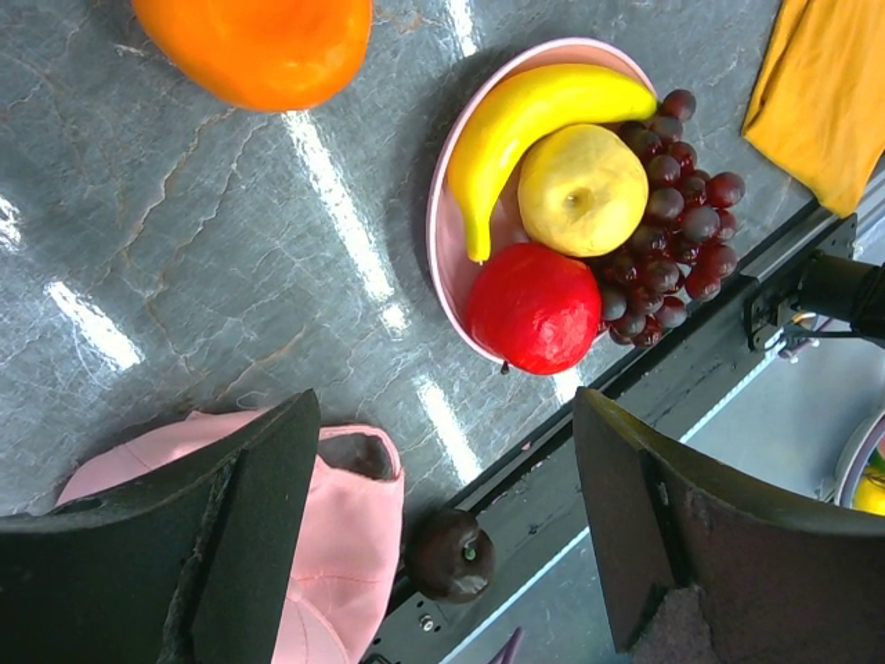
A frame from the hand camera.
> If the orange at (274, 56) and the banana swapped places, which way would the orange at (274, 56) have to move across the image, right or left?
right
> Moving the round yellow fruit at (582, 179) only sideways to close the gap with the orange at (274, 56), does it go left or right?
left
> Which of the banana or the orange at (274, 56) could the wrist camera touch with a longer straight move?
the banana
